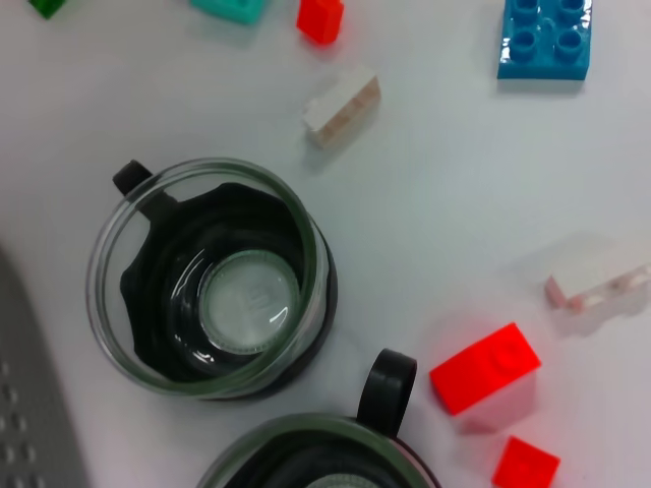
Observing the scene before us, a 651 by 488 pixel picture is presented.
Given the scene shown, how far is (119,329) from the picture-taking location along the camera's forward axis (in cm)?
20.1

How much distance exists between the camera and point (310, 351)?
8.32 inches

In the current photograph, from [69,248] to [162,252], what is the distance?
60 millimetres

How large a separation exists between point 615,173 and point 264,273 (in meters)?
0.131

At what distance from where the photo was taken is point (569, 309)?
0.210 meters

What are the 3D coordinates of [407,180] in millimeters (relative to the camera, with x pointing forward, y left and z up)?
(236, -34, 26)

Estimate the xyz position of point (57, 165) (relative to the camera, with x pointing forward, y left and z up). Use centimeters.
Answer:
(27.5, 11.5, 3.6)

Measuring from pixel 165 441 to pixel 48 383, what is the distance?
4.9cm

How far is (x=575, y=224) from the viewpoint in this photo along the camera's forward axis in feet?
0.715

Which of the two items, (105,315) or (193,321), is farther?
(193,321)

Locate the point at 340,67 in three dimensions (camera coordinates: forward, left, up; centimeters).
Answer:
(25.7, -0.9, 7.5)

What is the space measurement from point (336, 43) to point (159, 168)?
91 millimetres

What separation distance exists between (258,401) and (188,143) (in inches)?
4.40

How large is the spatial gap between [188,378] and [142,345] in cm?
1.9

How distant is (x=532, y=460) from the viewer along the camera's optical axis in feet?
0.638

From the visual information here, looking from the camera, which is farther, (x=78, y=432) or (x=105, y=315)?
(x=78, y=432)

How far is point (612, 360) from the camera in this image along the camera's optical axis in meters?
0.203

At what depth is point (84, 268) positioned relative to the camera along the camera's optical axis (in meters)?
0.257

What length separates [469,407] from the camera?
198 millimetres

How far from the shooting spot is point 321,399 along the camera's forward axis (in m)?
0.220

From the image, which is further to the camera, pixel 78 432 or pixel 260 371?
pixel 78 432
